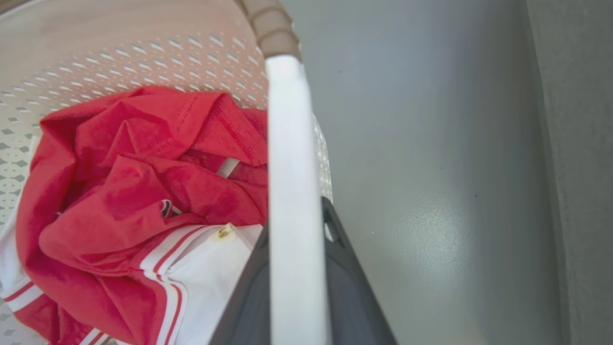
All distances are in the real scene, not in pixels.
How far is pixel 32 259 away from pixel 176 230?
0.284 feet

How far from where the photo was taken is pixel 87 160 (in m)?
0.170

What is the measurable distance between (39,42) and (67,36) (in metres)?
0.017

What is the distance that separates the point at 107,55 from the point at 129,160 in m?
0.061

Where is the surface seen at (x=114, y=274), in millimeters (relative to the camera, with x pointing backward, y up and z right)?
(-152, -58, -109)

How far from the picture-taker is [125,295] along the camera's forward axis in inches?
6.22

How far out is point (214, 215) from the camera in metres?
0.175

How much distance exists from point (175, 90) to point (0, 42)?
0.286 ft

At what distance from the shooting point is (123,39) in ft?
0.470

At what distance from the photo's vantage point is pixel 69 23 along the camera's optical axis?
13.0cm

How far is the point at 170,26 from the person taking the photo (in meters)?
0.135

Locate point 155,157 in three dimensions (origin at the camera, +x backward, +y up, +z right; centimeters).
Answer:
(-16.5, 0.9, -9.0)

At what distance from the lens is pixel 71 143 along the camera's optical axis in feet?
0.558

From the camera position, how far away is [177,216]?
16.1 centimetres

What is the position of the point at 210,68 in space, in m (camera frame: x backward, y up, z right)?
(-0.162, 0.060, -0.055)

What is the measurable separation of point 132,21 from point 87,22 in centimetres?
2.2

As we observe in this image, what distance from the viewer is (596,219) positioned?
0.161 metres
